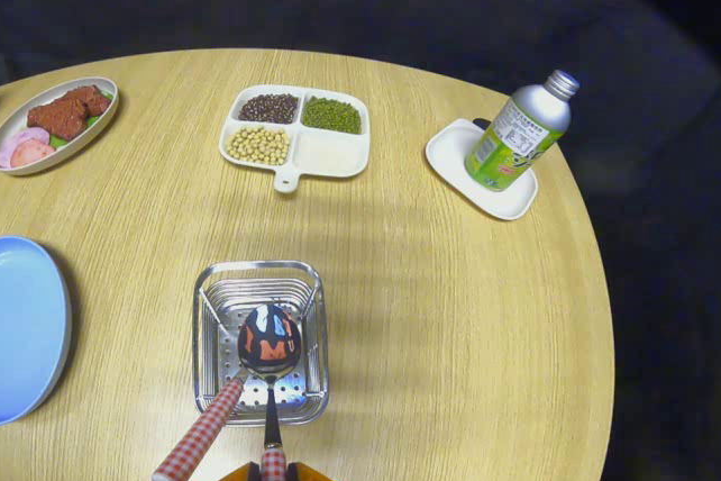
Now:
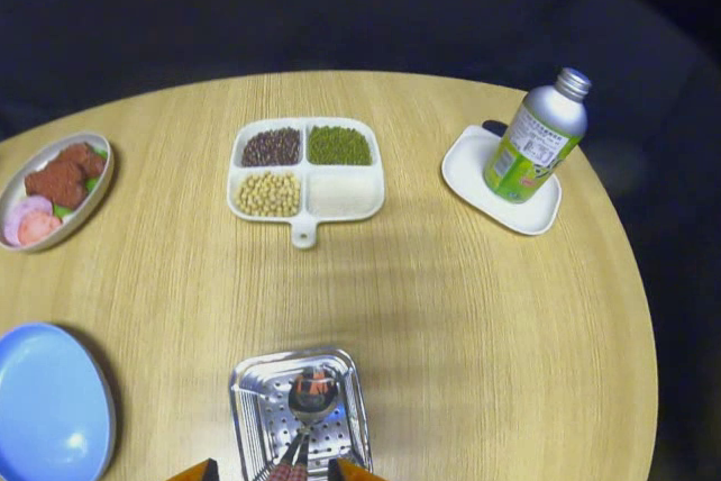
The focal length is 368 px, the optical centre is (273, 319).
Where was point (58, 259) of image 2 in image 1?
[45, 183]
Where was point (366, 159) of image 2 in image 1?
[356, 129]
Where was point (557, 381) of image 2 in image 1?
[514, 355]
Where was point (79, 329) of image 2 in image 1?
[52, 247]
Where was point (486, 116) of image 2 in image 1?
[478, 114]
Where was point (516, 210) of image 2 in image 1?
[491, 196]
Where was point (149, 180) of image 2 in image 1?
[148, 123]
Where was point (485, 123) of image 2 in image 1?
[476, 119]
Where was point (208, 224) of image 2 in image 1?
[197, 165]
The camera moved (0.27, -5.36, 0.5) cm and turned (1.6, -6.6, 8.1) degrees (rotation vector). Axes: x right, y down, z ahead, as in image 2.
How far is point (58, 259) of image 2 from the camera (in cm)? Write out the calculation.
In image 1: (45, 183)
Lens distortion: too large to triangulate
Depth ≈ 37.9 cm
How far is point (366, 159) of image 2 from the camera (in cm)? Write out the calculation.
In image 1: (356, 129)
Lens distortion: too large to triangulate
Depth ≈ 33.9 cm
